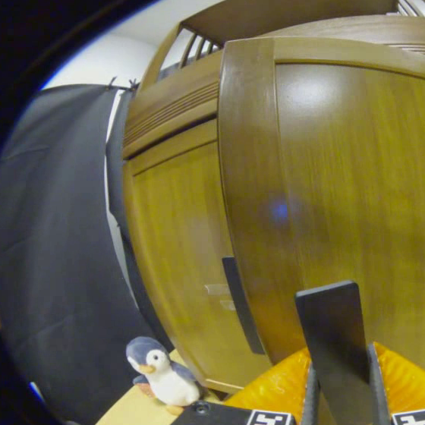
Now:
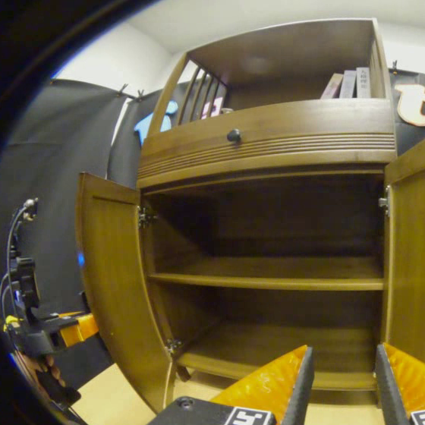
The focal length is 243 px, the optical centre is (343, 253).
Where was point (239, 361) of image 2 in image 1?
hidden
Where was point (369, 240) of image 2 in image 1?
out of view
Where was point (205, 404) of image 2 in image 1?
on the gripper
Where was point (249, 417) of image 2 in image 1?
on the gripper
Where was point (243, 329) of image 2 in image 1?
hidden
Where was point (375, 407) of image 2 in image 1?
out of view
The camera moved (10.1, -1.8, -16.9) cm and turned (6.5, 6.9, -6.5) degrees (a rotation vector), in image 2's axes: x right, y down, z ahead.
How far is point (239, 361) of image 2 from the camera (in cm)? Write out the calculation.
Match in image 1: hidden, so can't triangulate
Depth ≈ 55.2 cm
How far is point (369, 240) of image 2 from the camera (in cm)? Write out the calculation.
Match in image 1: out of view, so can't triangulate
Depth ≈ 78.2 cm
